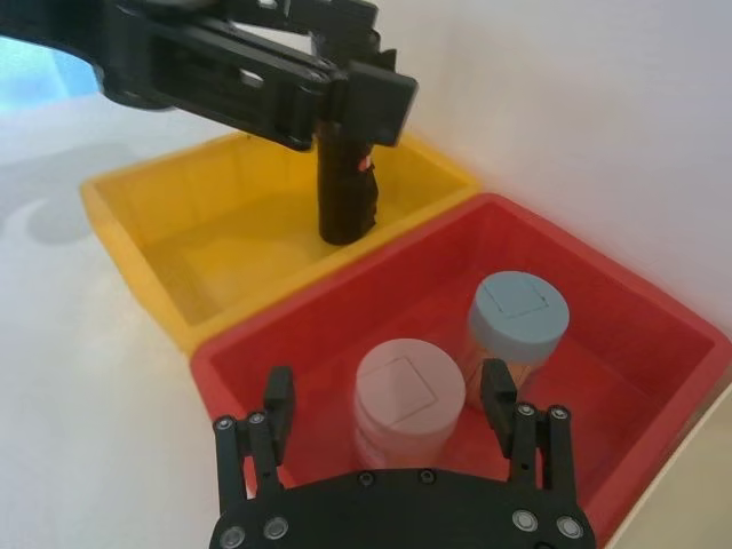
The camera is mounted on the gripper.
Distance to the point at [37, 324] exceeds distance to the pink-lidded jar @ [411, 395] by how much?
11.9 cm
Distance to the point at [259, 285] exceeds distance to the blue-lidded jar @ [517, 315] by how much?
11.6 cm
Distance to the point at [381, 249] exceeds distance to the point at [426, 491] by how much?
17.8 cm
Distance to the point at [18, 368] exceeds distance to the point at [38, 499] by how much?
5.3 cm
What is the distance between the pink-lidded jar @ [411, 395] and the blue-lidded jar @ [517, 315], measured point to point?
7.6 cm
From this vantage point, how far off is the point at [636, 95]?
25.6 cm
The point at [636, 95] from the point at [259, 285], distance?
28.0 cm
